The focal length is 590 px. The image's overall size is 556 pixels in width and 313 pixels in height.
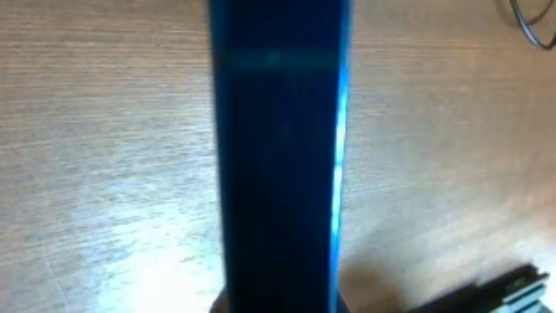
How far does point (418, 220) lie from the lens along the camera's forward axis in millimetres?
475

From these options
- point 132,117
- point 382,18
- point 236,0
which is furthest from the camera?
point 382,18

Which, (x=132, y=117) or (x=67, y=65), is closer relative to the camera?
(x=67, y=65)

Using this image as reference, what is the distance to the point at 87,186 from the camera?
0.282 meters

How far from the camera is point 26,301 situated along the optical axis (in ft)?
0.938

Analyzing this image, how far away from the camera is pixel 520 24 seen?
46.5 cm

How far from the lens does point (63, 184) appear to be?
275mm

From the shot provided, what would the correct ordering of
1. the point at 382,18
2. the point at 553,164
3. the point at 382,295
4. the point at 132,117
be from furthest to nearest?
the point at 553,164, the point at 382,295, the point at 382,18, the point at 132,117

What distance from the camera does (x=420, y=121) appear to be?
428 millimetres

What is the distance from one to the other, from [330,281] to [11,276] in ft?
0.848

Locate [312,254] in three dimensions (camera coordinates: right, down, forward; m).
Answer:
(0.003, 0.009, 0.055)

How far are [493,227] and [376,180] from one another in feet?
0.673

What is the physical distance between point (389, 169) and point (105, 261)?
0.212 m

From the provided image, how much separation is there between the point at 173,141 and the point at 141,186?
0.091ft

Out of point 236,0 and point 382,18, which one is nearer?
point 236,0

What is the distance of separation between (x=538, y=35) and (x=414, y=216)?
0.624 ft

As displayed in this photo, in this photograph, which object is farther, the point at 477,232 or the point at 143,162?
the point at 477,232

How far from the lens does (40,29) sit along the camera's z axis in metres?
0.242

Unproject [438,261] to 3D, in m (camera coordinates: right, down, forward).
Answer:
(0.140, 0.091, 0.520)

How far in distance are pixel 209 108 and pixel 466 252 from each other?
0.340 meters

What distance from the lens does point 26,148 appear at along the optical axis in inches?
10.14

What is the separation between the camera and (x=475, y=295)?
23.32 inches

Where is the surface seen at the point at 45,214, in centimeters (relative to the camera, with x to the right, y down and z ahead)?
(-10.8, 2.7, 27.5)
